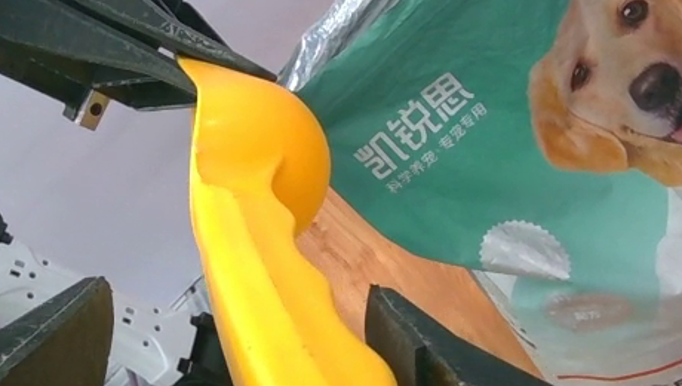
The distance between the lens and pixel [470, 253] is 32.6 cm.
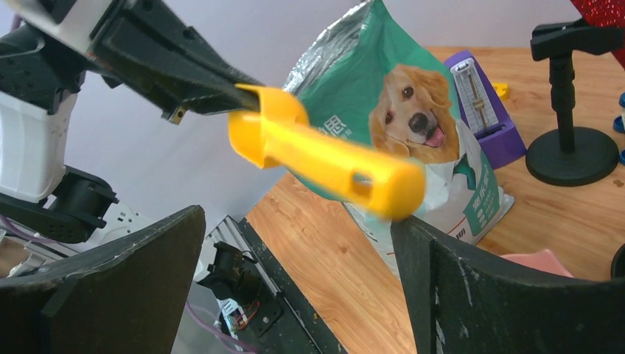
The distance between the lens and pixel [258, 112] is 26.2 cm.
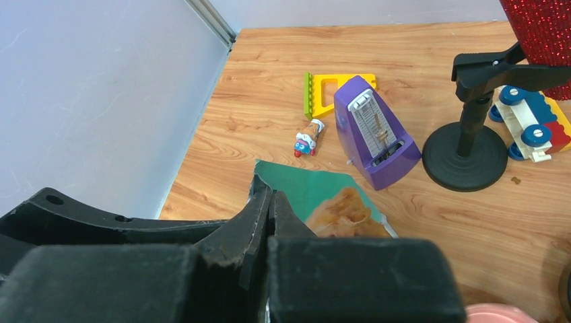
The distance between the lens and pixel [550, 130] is 35.2 cm.
